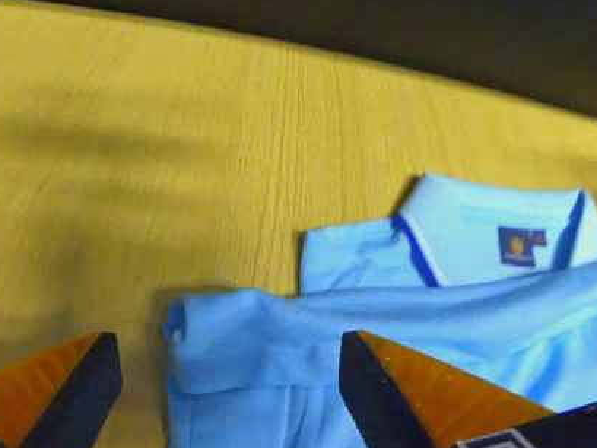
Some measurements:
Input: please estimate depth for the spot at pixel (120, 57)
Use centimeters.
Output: Estimated at 29.1 centimeters.
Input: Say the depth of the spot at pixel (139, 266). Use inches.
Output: The depth is 8.6 inches.
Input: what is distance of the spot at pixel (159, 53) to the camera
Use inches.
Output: Roughly 11.9 inches from the viewpoint.
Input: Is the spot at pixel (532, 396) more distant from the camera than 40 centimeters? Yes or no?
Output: no
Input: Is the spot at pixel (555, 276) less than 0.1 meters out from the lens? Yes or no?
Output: no
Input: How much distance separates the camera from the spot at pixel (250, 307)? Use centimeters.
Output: 21.2 centimeters, roughly.
